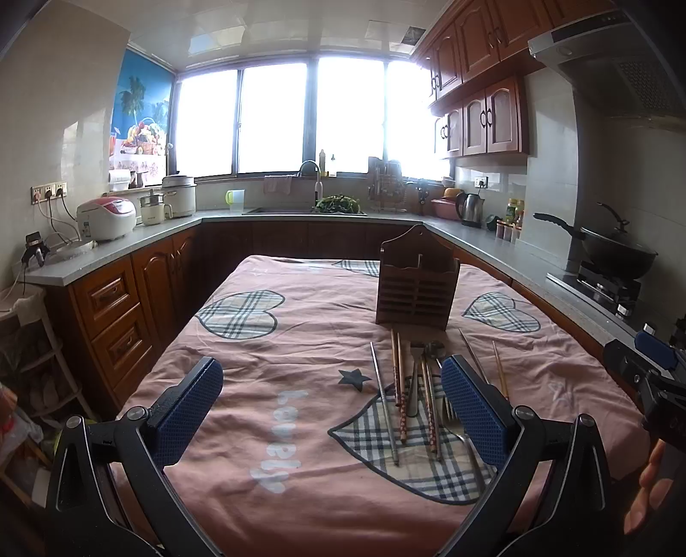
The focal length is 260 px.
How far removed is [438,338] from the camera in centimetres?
44.2

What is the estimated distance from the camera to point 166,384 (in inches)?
11.70

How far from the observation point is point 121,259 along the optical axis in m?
0.83

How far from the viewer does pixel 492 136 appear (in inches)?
42.01

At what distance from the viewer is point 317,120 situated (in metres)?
2.02

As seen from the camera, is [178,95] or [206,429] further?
[178,95]

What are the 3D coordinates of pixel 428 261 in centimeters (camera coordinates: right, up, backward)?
(19.2, 3.8, -49.0)

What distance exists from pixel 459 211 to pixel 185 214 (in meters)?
1.89

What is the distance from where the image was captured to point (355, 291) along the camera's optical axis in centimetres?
63.3

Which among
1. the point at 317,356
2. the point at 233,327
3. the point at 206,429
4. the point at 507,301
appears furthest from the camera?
the point at 507,301

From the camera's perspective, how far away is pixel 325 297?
59.6 centimetres

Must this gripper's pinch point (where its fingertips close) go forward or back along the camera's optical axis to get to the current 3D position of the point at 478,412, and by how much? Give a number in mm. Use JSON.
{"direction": "back", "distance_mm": 59}

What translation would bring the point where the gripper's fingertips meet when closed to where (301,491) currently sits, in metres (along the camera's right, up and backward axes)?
(-0.025, -0.153, -0.050)

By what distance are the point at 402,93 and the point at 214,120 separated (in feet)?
5.76

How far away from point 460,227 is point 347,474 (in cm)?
159.4

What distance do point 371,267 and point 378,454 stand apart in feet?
2.05

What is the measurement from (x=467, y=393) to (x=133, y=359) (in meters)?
1.27

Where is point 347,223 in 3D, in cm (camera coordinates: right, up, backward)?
(10.1, 34.9, -156.9)

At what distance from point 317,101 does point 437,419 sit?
2444 millimetres

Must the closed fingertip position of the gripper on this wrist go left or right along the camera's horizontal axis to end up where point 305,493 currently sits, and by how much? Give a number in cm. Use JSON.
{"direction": "left", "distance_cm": 2.2}

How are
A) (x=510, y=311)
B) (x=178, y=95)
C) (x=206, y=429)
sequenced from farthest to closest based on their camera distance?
1. (x=178, y=95)
2. (x=510, y=311)
3. (x=206, y=429)

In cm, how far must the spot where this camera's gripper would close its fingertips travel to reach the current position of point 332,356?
26.8

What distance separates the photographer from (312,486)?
187 millimetres

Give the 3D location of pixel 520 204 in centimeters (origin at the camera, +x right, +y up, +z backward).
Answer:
(110.6, 44.8, -119.9)

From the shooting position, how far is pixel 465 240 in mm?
1075

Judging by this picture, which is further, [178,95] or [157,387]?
[178,95]
